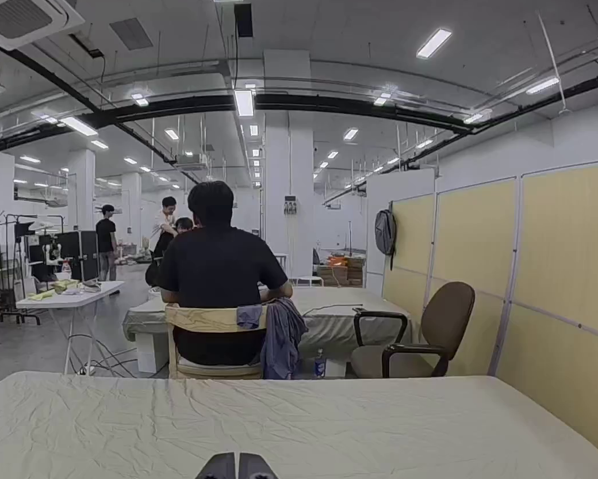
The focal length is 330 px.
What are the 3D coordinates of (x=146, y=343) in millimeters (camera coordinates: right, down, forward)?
(-1084, 718, 2054)

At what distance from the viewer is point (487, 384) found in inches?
41.53

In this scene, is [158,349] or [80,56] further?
[80,56]

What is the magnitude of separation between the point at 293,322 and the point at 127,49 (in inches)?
282.23

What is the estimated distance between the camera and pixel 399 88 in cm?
739.5

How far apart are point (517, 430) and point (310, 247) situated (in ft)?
20.23

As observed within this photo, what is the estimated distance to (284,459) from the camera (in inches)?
24.53

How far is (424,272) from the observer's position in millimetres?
2619

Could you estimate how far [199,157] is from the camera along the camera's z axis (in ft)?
25.07

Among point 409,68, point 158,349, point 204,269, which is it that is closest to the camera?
point 204,269

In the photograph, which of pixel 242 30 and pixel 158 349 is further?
pixel 242 30

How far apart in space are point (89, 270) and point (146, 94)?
4.00m

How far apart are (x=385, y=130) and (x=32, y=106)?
330.64 inches

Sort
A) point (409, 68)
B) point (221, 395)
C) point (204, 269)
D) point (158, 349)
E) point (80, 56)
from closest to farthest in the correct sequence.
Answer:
point (221, 395)
point (204, 269)
point (158, 349)
point (80, 56)
point (409, 68)

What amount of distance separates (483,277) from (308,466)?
1.67m

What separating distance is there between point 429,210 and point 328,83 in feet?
17.05

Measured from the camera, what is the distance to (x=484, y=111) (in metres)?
7.06

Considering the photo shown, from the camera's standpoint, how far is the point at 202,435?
687 mm

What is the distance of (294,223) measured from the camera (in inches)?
267.49

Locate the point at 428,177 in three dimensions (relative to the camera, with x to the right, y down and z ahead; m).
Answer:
(1.396, -0.707, 3.389)

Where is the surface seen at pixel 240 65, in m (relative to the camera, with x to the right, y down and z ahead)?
(-1.164, -4.105, 6.972)

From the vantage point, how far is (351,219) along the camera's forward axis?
770.5 cm

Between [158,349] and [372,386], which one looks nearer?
[372,386]
